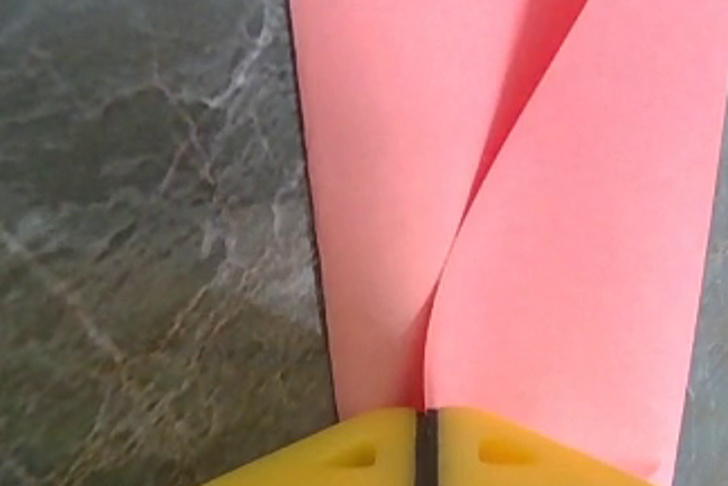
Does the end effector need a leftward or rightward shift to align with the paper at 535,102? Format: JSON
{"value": "right"}
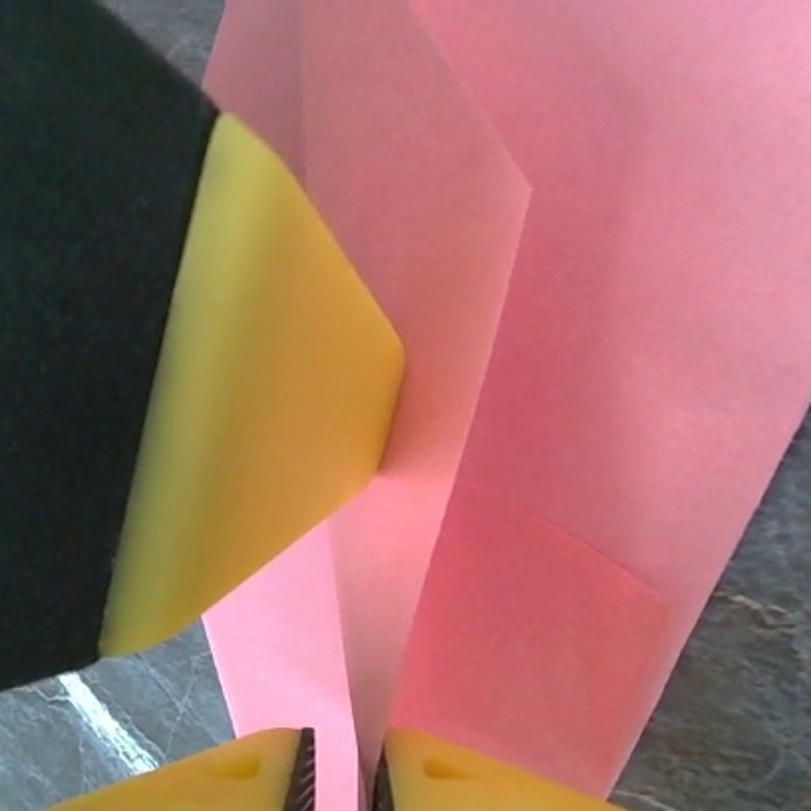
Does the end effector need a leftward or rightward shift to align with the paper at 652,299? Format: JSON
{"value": "right"}
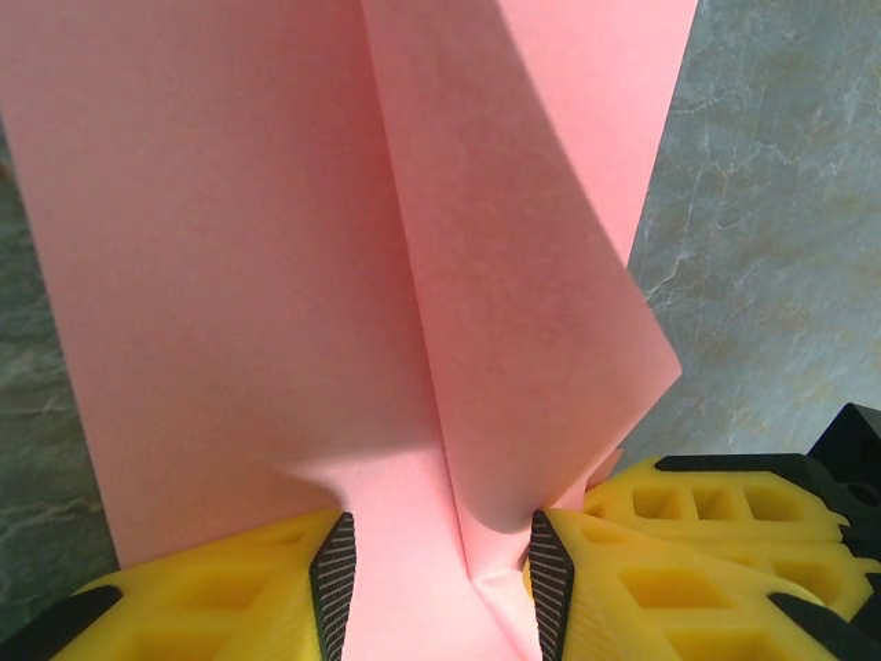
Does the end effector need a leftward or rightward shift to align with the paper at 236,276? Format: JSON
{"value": "left"}
